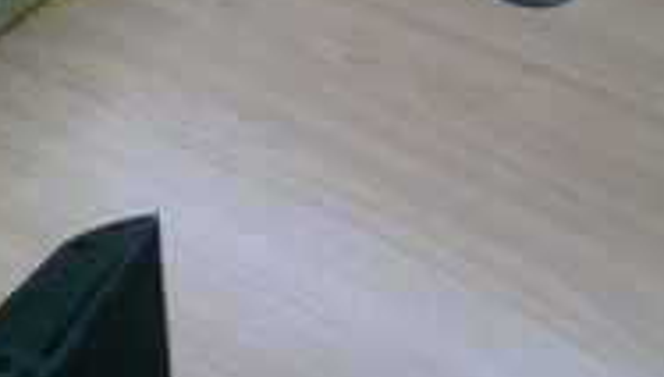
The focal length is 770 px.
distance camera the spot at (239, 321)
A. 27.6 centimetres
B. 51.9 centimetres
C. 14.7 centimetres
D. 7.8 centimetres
A
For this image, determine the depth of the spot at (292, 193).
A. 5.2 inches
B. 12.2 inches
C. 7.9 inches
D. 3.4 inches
B
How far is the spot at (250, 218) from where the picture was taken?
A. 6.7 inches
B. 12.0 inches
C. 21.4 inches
B
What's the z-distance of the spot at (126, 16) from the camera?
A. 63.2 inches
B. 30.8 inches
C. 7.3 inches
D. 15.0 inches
D
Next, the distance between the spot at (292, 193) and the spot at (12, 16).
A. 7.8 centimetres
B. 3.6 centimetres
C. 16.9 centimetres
C
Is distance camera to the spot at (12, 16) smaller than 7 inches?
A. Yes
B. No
B
